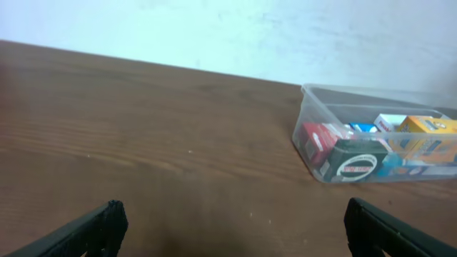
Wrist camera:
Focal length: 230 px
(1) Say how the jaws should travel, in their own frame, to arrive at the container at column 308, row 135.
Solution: Right by 117 mm, then down by 88 mm, then forward by 234 mm
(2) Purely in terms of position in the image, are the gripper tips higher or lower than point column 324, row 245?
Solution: Higher
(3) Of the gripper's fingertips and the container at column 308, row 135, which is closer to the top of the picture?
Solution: The container at column 308, row 135
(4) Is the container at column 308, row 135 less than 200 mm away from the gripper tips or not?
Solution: No
